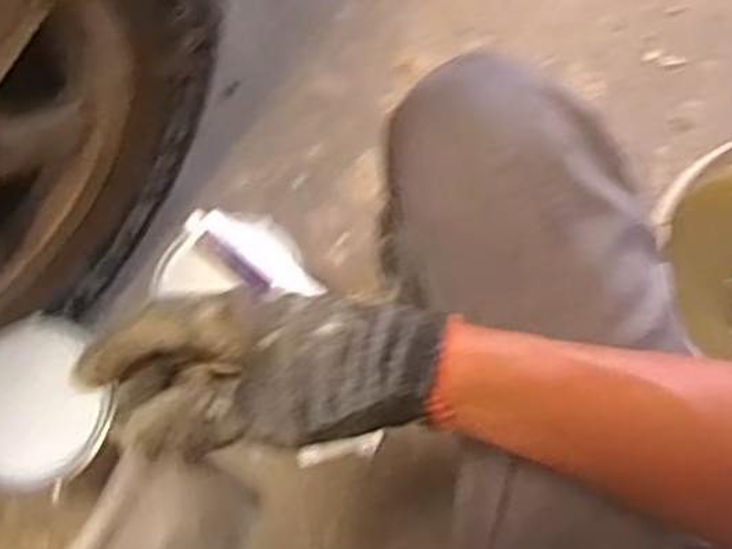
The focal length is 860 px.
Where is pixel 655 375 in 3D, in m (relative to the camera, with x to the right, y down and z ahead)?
(0.121, 0.042, 0.364)

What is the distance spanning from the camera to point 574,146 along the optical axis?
18.14 inches

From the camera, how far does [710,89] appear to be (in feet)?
3.335

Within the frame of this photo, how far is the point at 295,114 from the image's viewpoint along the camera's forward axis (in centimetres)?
101.0

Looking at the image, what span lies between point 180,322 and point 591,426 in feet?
0.592

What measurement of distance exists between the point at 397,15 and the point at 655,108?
32.6cm

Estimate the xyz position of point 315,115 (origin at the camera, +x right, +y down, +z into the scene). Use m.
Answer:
(-0.059, -0.186, 1.009)

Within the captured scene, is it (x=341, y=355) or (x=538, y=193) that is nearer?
(x=341, y=355)

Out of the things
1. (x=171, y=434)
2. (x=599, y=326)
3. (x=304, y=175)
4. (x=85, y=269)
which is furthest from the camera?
(x=304, y=175)

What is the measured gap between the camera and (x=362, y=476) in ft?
2.778

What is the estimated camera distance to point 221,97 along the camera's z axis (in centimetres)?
101.0

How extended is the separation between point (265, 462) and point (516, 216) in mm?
475

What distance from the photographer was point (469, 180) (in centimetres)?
46.6

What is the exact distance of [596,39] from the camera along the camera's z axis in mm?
1038

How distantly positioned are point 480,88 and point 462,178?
0.055m

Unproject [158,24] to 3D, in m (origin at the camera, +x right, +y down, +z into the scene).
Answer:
(-0.176, -0.212, 0.727)

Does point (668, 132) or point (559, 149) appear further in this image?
point (668, 132)

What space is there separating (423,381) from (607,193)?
179 millimetres

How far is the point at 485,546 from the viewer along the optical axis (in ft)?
1.522

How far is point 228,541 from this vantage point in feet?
1.315

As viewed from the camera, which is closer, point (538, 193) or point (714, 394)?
point (714, 394)

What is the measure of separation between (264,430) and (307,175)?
2.183 ft

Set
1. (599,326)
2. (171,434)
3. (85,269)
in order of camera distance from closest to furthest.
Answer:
(171,434)
(599,326)
(85,269)
